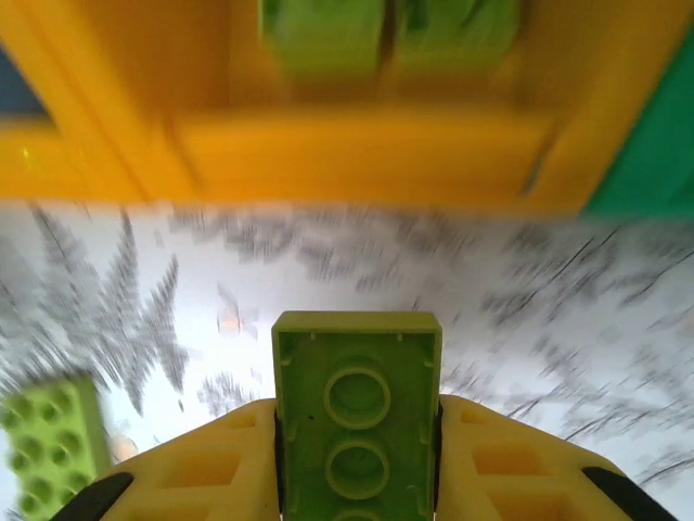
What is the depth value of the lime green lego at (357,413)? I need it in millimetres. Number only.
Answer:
82
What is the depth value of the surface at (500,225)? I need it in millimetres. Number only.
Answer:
143
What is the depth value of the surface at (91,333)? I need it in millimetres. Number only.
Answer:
162
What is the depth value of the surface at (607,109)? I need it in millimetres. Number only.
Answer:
86
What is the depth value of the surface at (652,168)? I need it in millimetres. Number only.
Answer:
95
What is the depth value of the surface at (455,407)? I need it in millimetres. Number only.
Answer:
85
